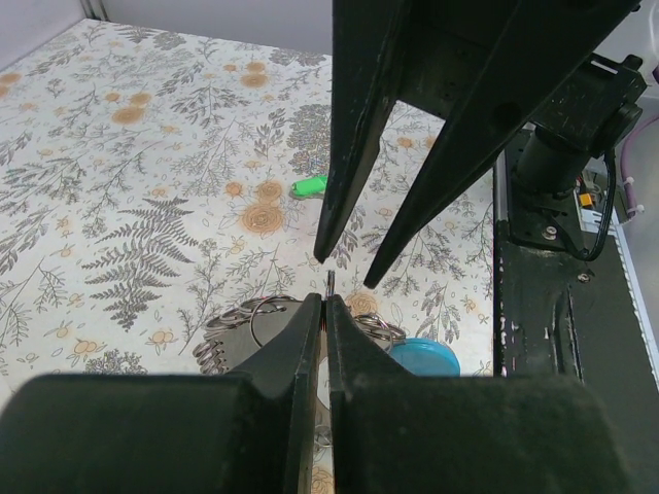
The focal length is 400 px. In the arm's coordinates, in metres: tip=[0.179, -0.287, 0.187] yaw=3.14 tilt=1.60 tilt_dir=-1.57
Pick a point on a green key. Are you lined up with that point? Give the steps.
Green key: pixel (308, 186)
Spot straight below the gripper: (317, 442)
Error right in the image ≈ -0.015 m
Error up in the image ≈ 0.258 m
Image right, in the arm's axes = (cos(yaw), sin(yaw)) = (cos(3.14), sin(3.14)) = (-1.000, 0.002)
Image up, in the arm's axes = (-sin(yaw), cos(yaw)) = (-0.002, -1.000)
Move = error right * image right + error up * image up = -0.015 * (-1.000, 0.002) + 0.258 * (-0.002, -1.000) = (0.014, -0.258) m
Goal = tip + move = (0.179, -0.287) + (0.014, -0.258) = (0.193, -0.545) m
Distance to move = sqrt(0.014^2 + (-0.258)^2) = 0.258 m
Lined up (within 0.02 m)? 0.258 >= 0.02, so no
